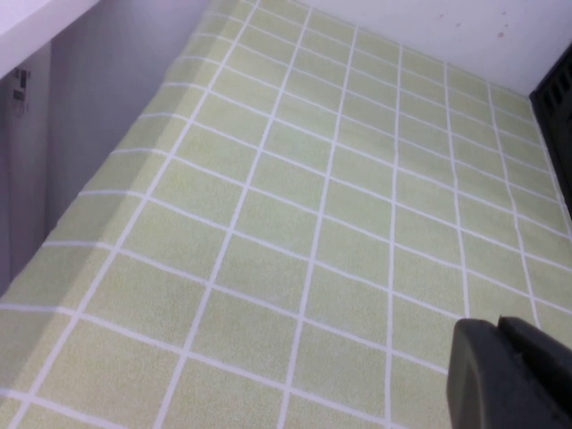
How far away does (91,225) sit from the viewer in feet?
0.876

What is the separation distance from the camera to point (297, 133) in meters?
0.379

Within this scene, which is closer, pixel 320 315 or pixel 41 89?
pixel 320 315

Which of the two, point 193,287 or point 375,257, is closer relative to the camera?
point 193,287

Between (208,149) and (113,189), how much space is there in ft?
0.223

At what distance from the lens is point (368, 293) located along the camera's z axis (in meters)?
0.295

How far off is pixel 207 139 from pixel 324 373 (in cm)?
16.5

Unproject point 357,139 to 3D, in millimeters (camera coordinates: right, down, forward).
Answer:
(51, -59, 400)

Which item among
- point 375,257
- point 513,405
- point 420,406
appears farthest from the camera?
point 375,257

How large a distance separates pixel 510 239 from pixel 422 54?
0.250m

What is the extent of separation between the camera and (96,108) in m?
0.645

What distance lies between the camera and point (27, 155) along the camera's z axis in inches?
24.52

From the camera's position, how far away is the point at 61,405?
202 mm

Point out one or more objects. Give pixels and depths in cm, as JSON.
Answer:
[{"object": "holder", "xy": [556, 89], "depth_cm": 52.5}]

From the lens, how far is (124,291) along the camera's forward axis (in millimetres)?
244

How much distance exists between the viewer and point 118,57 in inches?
23.54

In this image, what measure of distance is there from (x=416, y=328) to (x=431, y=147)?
0.185 m

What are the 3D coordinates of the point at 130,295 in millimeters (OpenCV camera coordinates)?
(-70, 34, 243)
